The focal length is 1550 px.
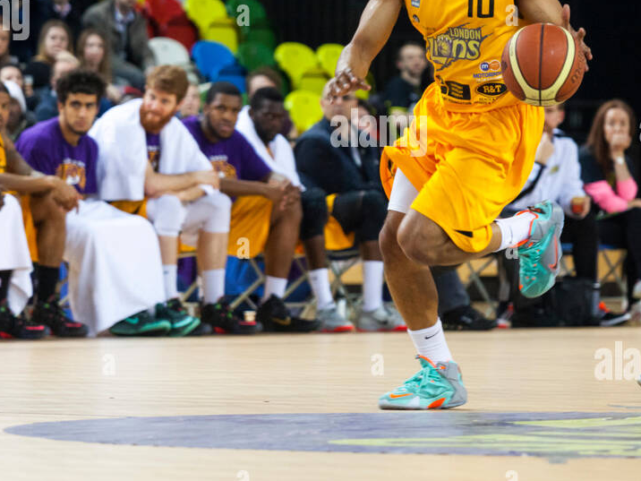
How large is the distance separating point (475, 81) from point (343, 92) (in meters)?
0.49

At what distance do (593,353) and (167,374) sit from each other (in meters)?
2.32

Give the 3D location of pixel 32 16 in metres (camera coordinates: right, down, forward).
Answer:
(-2.17, -1.69, 11.69)

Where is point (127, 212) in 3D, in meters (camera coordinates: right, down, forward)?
(-1.16, -0.17, 9.40)

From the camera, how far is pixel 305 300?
36.2 ft

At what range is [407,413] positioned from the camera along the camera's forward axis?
15.5ft

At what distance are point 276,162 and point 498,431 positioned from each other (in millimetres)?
6072

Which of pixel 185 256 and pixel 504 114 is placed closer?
pixel 504 114

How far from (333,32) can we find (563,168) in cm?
696

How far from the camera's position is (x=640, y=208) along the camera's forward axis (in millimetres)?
10876

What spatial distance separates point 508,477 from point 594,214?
740 centimetres

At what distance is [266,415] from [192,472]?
1.26 metres

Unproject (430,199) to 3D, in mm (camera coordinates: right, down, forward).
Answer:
(350, -131, 4942)

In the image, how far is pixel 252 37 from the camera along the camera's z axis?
14.8 metres

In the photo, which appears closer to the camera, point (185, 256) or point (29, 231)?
point (29, 231)

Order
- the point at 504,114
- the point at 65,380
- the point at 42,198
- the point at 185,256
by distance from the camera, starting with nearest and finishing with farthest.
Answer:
the point at 504,114, the point at 65,380, the point at 42,198, the point at 185,256

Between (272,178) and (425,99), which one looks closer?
(425,99)

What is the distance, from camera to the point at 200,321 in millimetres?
9517

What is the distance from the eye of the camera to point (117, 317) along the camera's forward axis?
894 centimetres

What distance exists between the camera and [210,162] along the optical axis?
9.75 m

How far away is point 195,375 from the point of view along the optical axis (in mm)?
6271

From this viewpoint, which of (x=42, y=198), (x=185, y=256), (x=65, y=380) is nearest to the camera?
(x=65, y=380)

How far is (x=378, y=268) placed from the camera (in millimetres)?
9877
